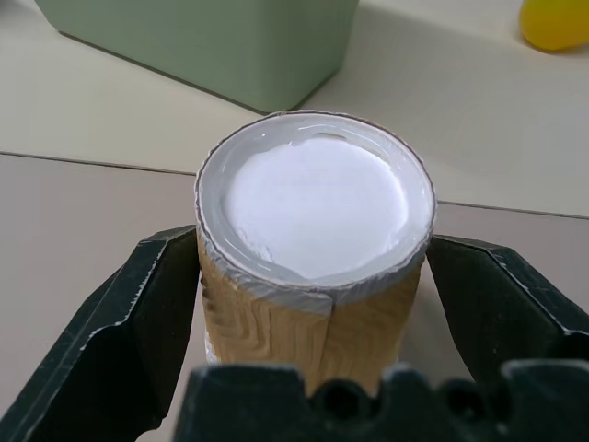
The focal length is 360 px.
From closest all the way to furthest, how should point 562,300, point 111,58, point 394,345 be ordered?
point 562,300 < point 394,345 < point 111,58

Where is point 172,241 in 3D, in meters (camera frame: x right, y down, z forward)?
(-0.026, 0.005, 0.080)

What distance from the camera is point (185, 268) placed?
0.083 m

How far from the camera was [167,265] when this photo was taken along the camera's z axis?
0.072 metres

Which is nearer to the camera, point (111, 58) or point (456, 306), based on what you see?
point (456, 306)

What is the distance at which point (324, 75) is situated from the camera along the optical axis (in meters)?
0.230

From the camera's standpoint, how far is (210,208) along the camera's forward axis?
0.266 ft

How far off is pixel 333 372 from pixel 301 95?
177mm

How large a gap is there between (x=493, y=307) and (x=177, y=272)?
64 millimetres

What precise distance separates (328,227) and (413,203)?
0.81 inches

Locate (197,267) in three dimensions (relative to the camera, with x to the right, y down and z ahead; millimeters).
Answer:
(-23, 12, 92)

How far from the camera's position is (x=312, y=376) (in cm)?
7.9

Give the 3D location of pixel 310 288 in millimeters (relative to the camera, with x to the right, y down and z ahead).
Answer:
(4, 13, 68)

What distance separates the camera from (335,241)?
7.8 centimetres

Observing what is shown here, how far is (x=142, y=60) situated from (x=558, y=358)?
24.7cm

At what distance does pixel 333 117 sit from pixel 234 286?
0.178 feet

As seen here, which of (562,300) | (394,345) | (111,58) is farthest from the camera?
(111,58)

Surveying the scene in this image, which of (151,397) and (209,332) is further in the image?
(209,332)

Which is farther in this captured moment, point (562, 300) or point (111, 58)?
point (111, 58)

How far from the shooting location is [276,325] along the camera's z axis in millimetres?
73

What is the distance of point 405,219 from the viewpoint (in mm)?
80

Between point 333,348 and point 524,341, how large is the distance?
3.5 cm

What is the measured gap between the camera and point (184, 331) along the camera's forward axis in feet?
0.262
